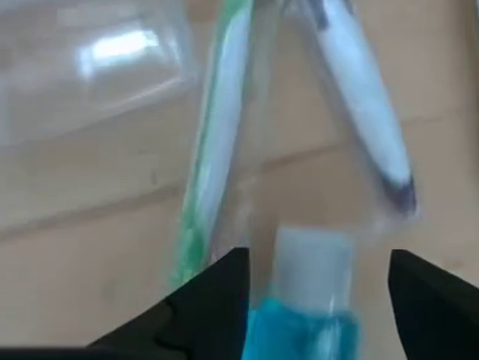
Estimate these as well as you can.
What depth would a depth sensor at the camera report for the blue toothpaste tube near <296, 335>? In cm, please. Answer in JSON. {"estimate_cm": 11.0}
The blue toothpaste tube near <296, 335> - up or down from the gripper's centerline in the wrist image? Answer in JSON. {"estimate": "down"}
